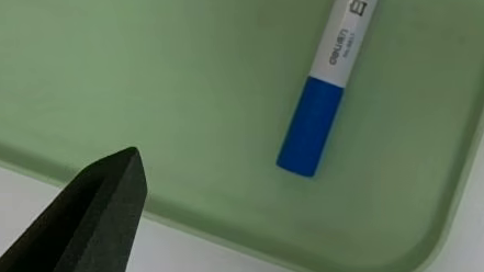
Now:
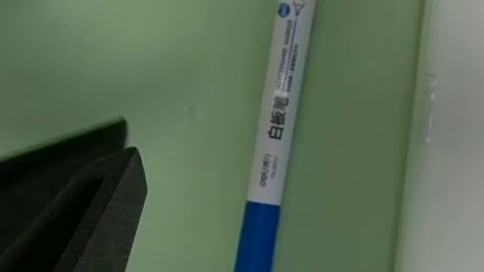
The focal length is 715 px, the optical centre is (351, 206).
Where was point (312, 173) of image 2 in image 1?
[386, 59]
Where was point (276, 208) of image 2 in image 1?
[339, 90]
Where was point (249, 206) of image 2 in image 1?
[311, 82]
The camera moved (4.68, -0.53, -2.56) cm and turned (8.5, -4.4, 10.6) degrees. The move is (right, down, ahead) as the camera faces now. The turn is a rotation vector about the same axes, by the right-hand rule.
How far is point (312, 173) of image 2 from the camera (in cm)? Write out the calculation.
In image 1: (386, 59)
Lens distortion: small
Without the rotation = (386, 59) rotated by (-8.5, 4.4, -10.6) degrees = (422, 157)
Shift in x = 422 - 312 = 110 px
Pixels from centre = 422 - 351 = 71 px
Depth = (focal length * move right - pixels from centre * move ahead) / shift = (715 * 4.68 - 71 * (-2.56)) / 110 = (3346.2 - (-181.76)) / 110 = 3527.96 / 110 = 32.1 cm
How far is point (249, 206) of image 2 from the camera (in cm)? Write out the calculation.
In image 1: (311, 82)
Lens distortion: small
Without the rotation = (311, 82) rotated by (-8.5, 4.4, -10.6) degrees = (354, 193)
Shift in x = 354 - 249 = 105 px
Pixels from centre = 354 - 351 = 3 px
Depth = (focal length * move right - pixels from centre * move ahead) / shift = (715 * 4.68 - 3 * (-2.56)) / 105 = (3346.2 - (-7.68)) / 105 = 3353.88 / 105 = 31.9 cm
